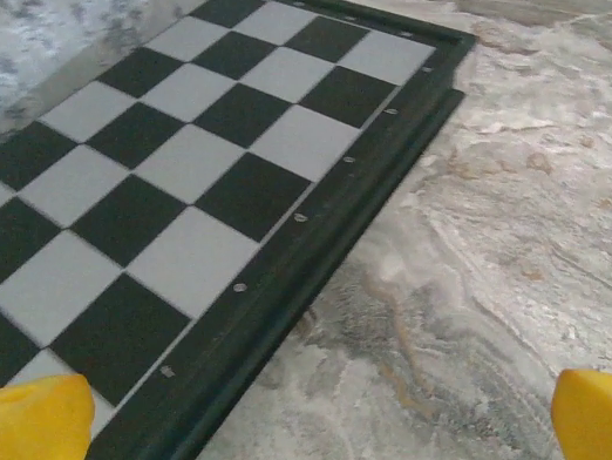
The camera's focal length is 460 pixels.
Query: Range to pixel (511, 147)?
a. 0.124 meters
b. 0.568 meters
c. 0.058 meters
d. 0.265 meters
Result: d
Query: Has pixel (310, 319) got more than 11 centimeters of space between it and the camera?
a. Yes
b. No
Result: a
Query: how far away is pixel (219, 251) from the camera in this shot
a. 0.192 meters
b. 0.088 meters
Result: a
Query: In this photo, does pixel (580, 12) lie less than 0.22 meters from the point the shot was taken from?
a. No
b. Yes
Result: a
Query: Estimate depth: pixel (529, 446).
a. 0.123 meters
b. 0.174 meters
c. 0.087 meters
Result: b
